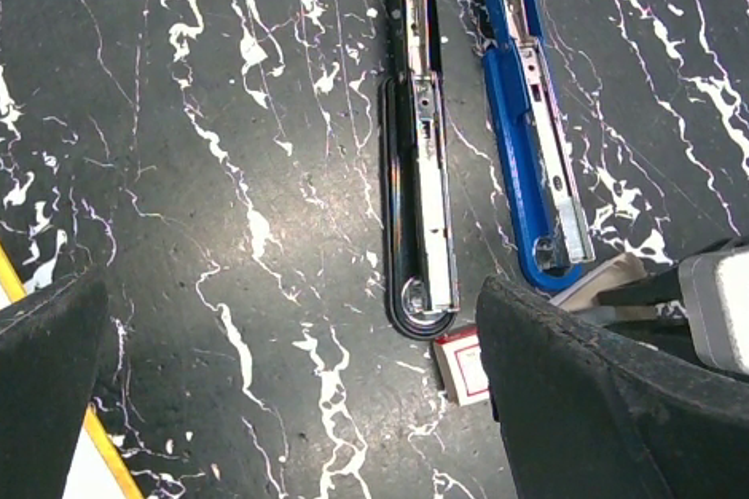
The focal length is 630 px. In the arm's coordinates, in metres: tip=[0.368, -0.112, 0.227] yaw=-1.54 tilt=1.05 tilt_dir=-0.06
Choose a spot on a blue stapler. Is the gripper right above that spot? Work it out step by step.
Blue stapler: pixel (550, 225)
Spot straight below the gripper: (239, 304)
Error right in the picture: about 0.176 m
Error up in the picture: about 0.046 m
Picture right, in the arm's axes = (cos(yaw), sin(yaw)) = (cos(-1.54), sin(-1.54)) = (0.031, -1.000)
Picture up, in the arm's axes = (-sin(yaw), cos(yaw)) = (1.000, 0.031)
Move = error right * picture right + error up * picture up = 0.176 * (0.031, -1.000) + 0.046 * (1.000, 0.031) = (0.051, -0.175) m
Target = tip + move = (0.368, -0.112) + (0.051, -0.175) = (0.419, -0.287) m
Length of the move = sqrt(0.051^2 + (-0.175)^2) = 0.182 m
Lined up (within 0.02 m)? 0.182 >= 0.02, so no
